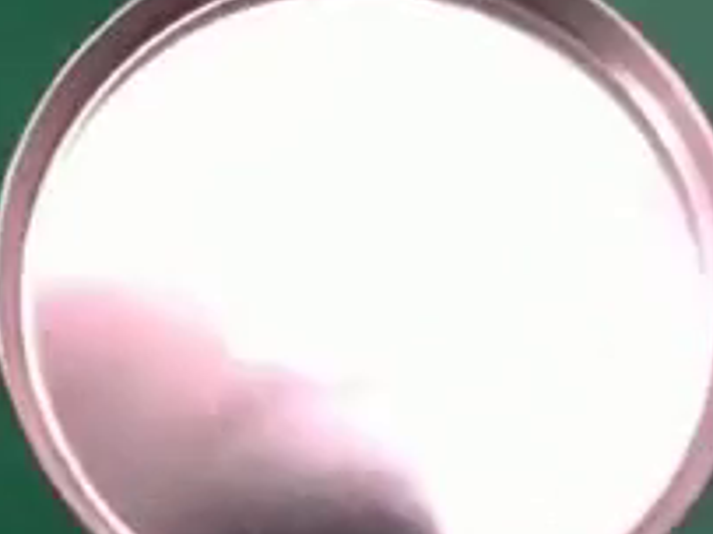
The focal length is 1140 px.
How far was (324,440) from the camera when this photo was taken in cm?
10.3

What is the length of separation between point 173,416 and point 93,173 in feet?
0.081

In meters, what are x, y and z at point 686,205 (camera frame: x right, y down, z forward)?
(0.030, -0.006, 0.110)

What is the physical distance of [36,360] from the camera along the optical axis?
104 millimetres

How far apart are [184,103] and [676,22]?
135 mm

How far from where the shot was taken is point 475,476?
0.339 feet

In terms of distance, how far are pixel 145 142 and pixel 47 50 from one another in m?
0.111

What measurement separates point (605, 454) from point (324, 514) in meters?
0.025

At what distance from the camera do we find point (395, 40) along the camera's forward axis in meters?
0.113

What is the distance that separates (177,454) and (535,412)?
3.2 centimetres

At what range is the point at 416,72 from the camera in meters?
0.112

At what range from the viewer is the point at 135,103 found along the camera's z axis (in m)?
0.110

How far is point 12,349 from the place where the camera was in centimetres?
10.2

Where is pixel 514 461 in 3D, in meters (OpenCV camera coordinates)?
(0.013, 0.017, 0.104)

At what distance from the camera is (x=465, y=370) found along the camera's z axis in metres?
0.106

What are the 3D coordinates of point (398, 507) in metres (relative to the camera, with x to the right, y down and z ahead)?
(0.003, 0.021, 0.102)

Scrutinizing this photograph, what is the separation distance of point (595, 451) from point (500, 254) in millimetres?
19

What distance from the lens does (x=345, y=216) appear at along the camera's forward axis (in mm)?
109
